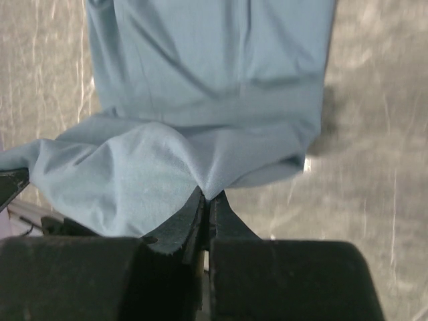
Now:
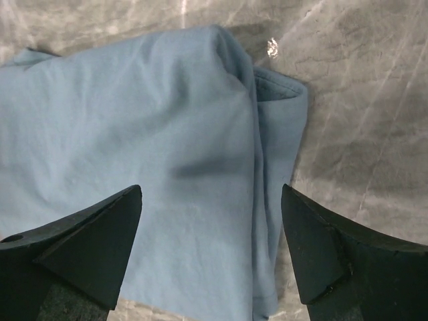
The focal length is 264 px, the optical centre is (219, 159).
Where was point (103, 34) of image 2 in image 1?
out of view
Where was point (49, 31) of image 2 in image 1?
out of view
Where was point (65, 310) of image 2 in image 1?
on the gripper
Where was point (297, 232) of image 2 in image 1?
on the gripper
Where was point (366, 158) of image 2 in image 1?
out of view
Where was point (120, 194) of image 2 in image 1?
on the gripper
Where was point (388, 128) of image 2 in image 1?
out of view
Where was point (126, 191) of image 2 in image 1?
on the gripper
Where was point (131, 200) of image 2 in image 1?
on the gripper
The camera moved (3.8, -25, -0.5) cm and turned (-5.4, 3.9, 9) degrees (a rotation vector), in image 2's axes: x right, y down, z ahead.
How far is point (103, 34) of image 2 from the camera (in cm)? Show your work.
Same point in image 1: out of view, so can't triangulate
Estimated depth ≈ 18.3 cm
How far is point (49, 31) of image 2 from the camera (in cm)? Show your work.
Same point in image 1: out of view, so can't triangulate
Estimated depth ≈ 20.2 cm
